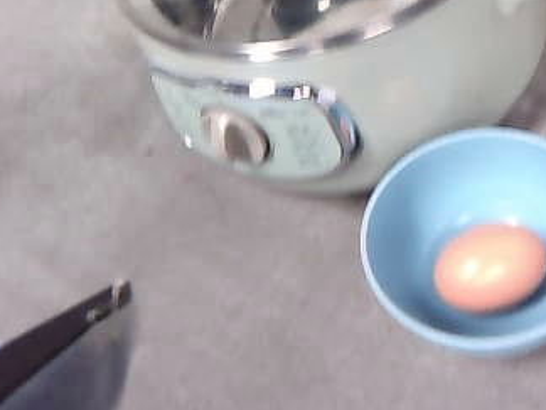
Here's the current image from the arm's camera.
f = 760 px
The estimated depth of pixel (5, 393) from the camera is 9.5 cm.
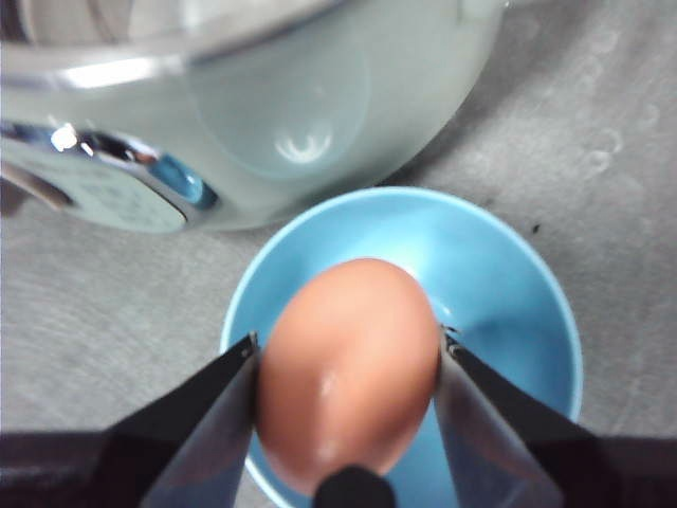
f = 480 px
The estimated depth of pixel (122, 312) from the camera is 23.1 cm.
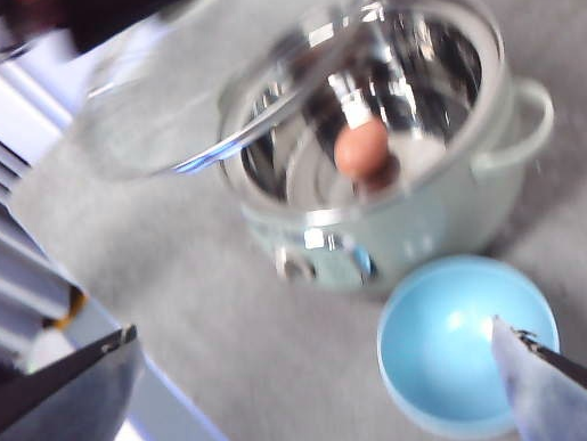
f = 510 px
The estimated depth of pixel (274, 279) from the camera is 51.3 cm.
